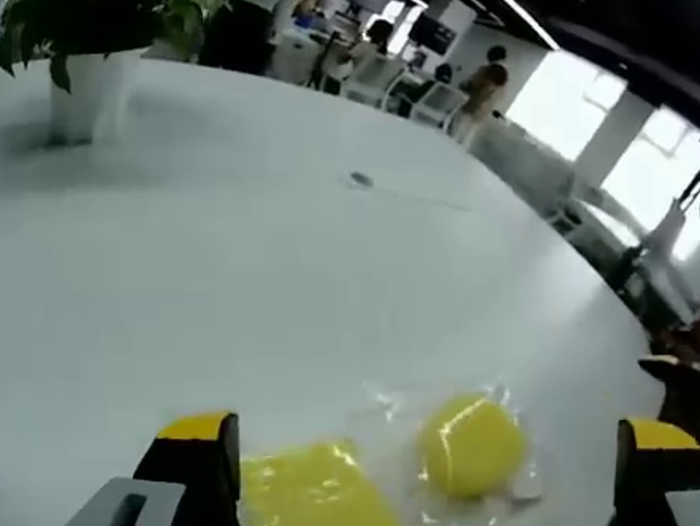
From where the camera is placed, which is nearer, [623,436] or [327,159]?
[623,436]

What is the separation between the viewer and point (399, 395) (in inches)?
10.29

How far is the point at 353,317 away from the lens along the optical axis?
12.34 inches

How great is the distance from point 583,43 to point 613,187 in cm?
227.7

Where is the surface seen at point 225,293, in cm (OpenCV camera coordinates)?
(-10.8, 2.6, 27.5)

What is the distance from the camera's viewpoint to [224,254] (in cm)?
30.8

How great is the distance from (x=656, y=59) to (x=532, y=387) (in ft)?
15.129

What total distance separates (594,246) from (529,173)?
1.214m

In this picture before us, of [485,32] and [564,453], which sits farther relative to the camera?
[485,32]

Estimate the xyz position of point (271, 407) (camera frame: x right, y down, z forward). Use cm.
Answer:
(-5.9, 9.9, 21.5)

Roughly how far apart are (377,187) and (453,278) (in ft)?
0.711

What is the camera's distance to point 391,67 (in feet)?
7.939

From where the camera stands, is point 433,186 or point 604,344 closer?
point 604,344

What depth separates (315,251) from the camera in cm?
36.7

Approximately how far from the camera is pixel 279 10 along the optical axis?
1.825 meters

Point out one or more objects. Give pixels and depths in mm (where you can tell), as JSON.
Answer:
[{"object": "flat square block", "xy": [319, 523], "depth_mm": 129}, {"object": "potted plant", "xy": [95, 10]}, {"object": "clear wrapper", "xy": [382, 407]}, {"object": "round block", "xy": [469, 445], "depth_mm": 193}]

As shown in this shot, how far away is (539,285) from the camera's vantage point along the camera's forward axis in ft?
1.731

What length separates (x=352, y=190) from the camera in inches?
20.17
